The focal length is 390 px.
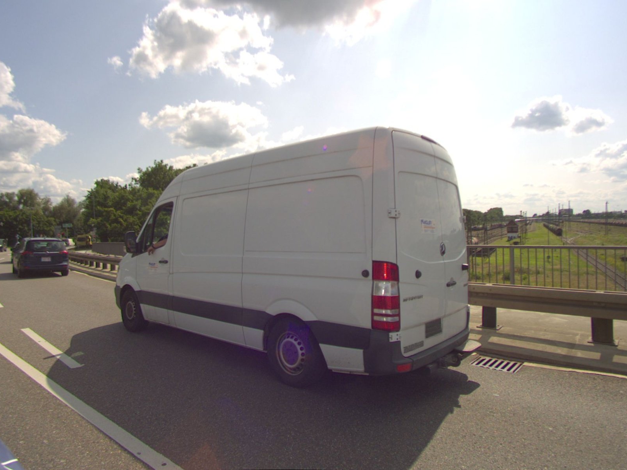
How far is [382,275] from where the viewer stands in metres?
3.31

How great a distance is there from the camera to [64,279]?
51.2ft

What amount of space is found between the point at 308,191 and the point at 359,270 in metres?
0.98

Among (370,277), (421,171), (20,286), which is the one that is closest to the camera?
(421,171)

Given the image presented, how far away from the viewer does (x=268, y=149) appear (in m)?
4.47

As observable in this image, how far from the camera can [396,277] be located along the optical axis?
323cm

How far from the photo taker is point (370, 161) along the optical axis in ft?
11.4

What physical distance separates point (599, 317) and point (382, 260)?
3.36 meters

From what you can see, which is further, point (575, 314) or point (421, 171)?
point (575, 314)

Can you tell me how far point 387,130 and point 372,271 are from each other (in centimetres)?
121

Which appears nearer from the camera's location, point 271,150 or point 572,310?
point 271,150

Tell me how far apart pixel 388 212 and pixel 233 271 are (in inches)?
79.2

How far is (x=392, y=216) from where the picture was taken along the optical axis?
10.9ft

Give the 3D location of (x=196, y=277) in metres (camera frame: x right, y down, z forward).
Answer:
(-1.51, 0.53, 4.95)

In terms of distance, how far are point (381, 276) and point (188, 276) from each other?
284 centimetres

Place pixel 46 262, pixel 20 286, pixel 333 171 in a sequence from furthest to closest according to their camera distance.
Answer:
1. pixel 46 262
2. pixel 20 286
3. pixel 333 171

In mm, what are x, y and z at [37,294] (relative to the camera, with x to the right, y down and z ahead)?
(-8033, 1695, 10905)

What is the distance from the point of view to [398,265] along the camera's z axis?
10.5ft

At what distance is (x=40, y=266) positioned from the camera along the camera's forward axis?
14852 millimetres

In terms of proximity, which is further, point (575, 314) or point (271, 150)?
point (575, 314)

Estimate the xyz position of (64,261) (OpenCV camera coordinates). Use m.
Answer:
(-10.26, 1.04, 15.51)

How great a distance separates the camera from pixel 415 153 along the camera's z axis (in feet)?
10.7

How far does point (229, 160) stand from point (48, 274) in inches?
589
